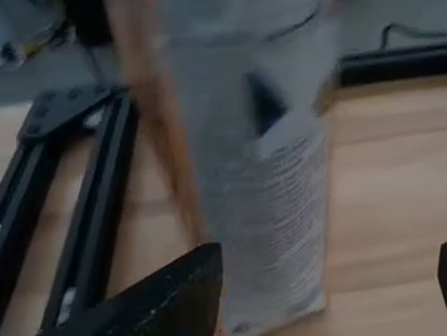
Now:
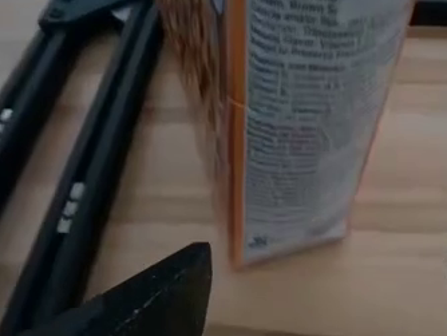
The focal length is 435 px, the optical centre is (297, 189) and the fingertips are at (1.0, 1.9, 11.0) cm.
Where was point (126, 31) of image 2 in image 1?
[100, 132]
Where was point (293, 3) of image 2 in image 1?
[221, 146]
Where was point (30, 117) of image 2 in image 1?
[17, 229]
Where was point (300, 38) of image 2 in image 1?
[234, 169]
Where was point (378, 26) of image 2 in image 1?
[300, 145]
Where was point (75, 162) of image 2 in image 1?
[66, 265]
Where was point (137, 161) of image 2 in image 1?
[122, 259]
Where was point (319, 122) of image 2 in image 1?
[268, 229]
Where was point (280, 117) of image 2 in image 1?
[232, 230]
